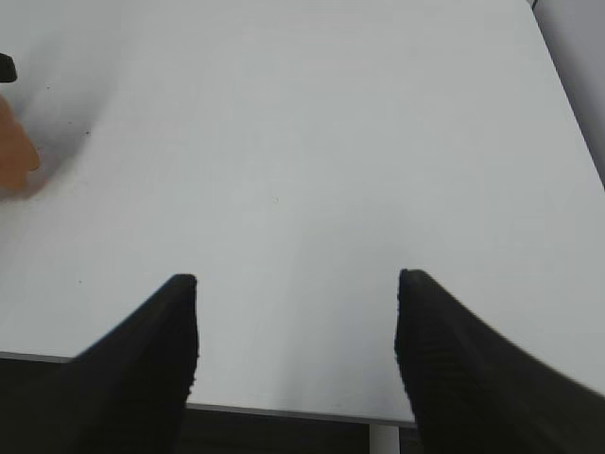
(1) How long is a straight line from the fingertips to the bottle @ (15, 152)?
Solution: Approx. 36.7 cm
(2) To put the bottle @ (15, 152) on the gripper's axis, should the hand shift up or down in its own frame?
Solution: Down
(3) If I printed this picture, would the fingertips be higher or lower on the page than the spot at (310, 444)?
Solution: Higher
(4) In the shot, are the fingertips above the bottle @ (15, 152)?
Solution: No
